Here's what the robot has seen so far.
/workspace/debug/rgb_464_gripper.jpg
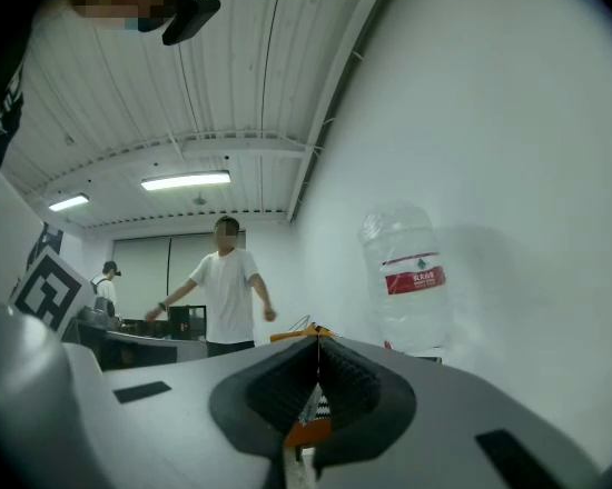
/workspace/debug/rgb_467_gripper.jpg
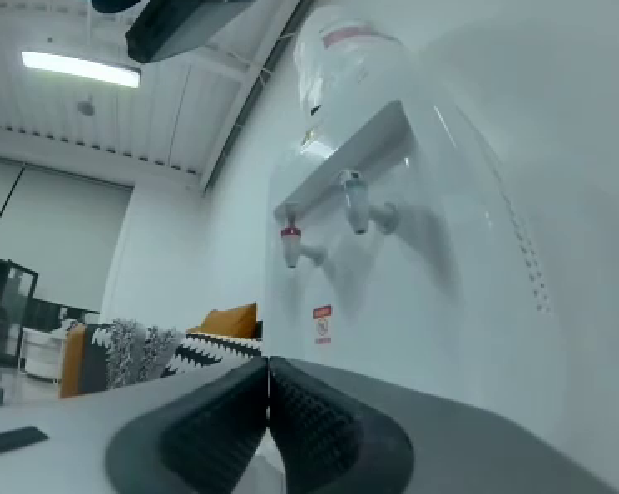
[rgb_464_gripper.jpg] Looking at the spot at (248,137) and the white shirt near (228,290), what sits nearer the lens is the white shirt near (228,290).
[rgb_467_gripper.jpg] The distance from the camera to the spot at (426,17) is 0.6 m.
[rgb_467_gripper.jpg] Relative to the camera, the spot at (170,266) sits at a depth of 2.7 m.
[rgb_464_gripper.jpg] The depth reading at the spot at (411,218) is 0.5 m.
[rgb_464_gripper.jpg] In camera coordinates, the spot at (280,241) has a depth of 3.4 m.
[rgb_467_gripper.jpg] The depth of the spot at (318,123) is 0.3 m.
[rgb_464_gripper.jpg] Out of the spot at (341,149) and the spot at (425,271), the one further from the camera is the spot at (341,149).
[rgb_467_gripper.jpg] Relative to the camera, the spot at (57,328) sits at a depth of 1.9 m.
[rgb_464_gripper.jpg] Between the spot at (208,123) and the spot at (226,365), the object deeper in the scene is the spot at (208,123).
